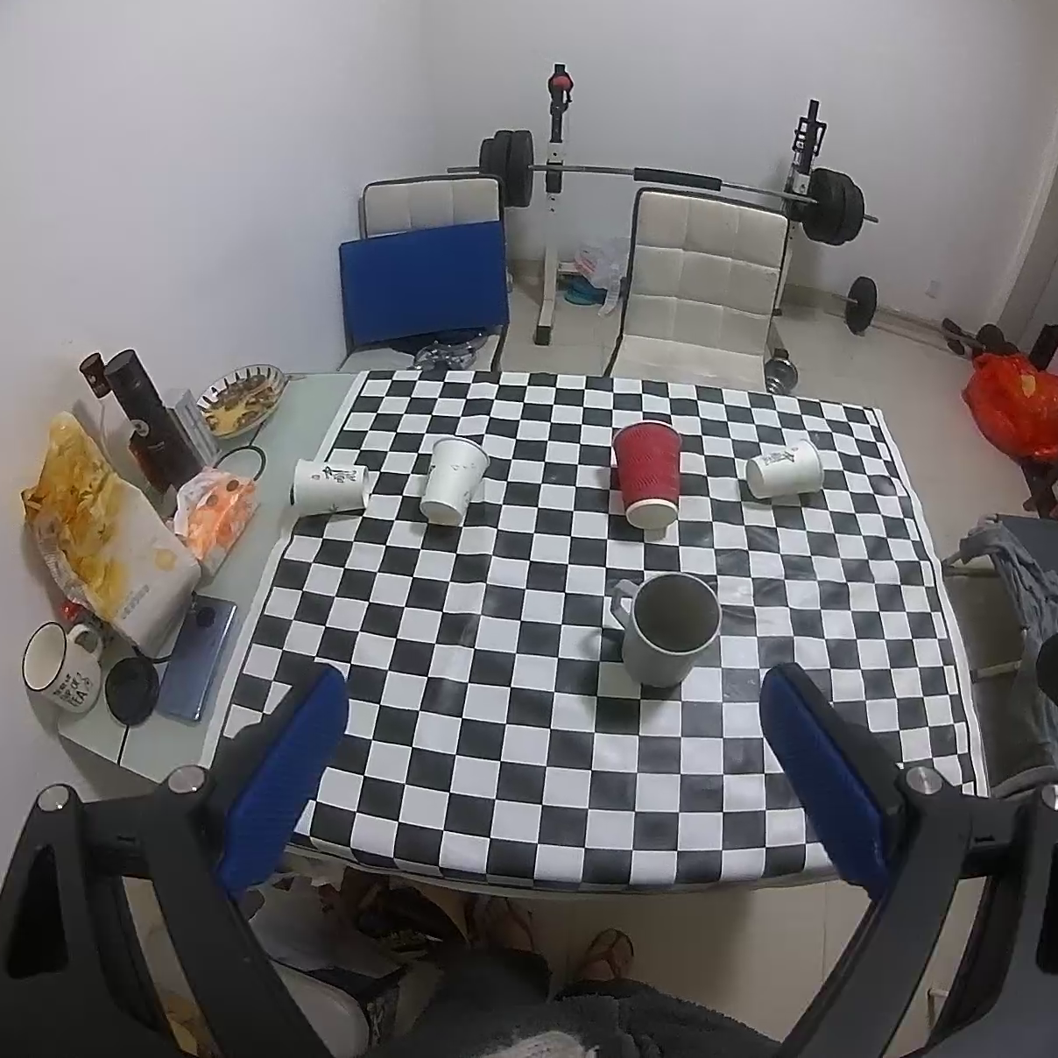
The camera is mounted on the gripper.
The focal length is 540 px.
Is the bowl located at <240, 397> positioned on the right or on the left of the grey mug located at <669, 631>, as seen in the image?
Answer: left
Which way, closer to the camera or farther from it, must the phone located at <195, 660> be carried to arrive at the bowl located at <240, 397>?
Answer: farther
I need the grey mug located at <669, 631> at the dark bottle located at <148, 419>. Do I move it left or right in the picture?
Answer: left
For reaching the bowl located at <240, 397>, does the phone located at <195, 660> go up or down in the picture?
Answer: up
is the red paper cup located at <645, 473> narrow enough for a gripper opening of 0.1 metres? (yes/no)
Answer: yes
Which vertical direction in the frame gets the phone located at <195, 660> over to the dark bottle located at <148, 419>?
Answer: up
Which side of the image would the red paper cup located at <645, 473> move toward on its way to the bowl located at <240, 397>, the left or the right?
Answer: left
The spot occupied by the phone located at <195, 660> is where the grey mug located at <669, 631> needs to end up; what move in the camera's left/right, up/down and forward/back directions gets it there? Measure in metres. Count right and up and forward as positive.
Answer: (-0.50, -0.05, 0.00)
